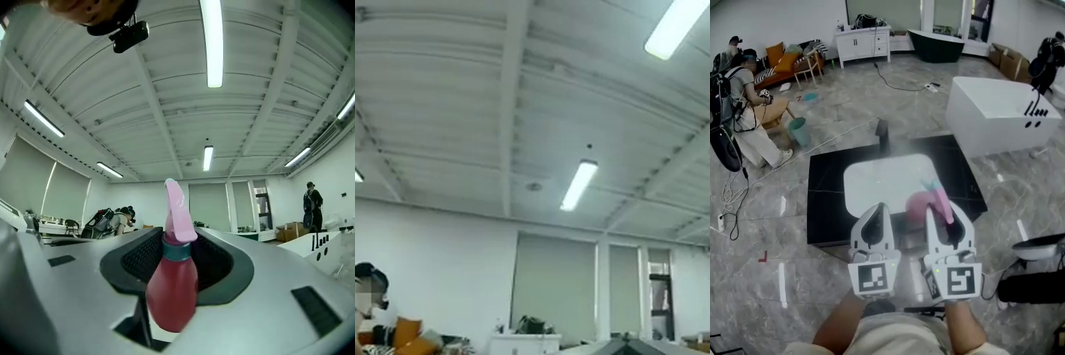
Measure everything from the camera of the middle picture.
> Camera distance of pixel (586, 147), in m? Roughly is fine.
2.56 m
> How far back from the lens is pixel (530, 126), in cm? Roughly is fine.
248 cm
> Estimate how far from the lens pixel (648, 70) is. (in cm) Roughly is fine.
162 cm
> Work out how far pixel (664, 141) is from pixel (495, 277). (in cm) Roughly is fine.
331 cm
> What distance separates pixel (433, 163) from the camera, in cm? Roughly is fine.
331 cm
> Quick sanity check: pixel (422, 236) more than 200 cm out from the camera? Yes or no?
Yes
